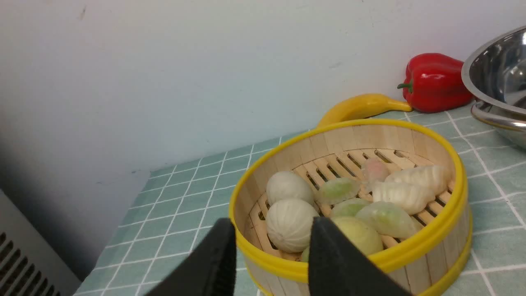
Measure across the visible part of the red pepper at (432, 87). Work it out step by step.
True span: about 8.0 cm
Edges: (423, 53), (440, 111)
Span in the image = sqrt((440 - 423)^2 + (111 - 53)^2) = 60 px
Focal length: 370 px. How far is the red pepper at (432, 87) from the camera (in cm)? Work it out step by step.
Distance from the camera = focal length * true span / span in the image = 370 * 8.0 / 60 = 49.3 cm
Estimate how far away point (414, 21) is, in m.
0.505
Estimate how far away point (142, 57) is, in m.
0.556
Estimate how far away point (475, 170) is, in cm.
38.7
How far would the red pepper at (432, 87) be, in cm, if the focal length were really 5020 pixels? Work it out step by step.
Distance from the camera = focal length * true span / span in the image = 5020 * 8.0 / 60 = 669.3 cm
